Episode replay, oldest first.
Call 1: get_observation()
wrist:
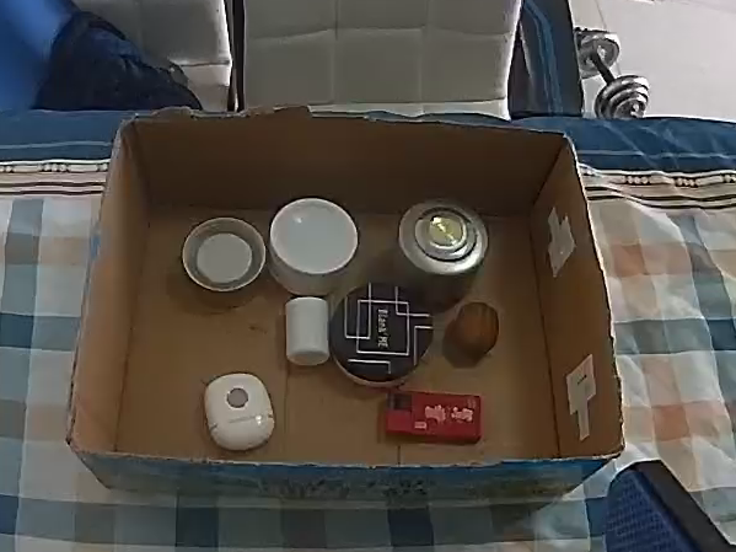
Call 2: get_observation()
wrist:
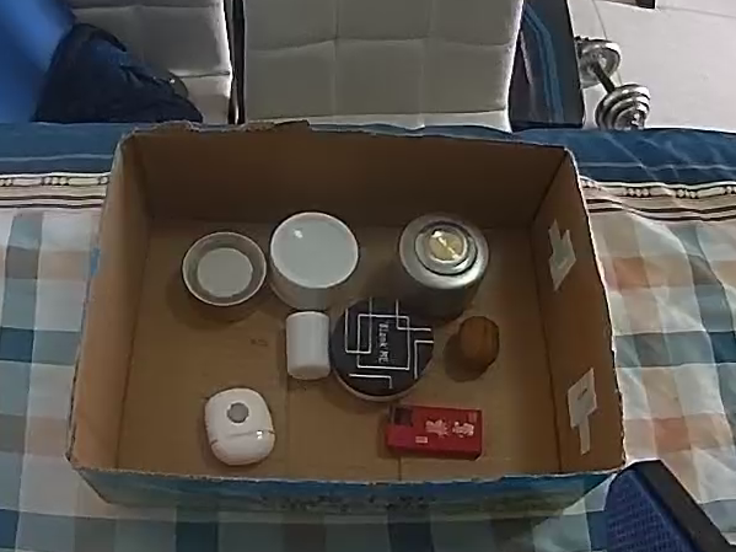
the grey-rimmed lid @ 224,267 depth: 21.8 inches
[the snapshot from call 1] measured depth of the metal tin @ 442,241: 20.7 inches
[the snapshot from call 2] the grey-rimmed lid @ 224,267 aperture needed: 2.5 inches
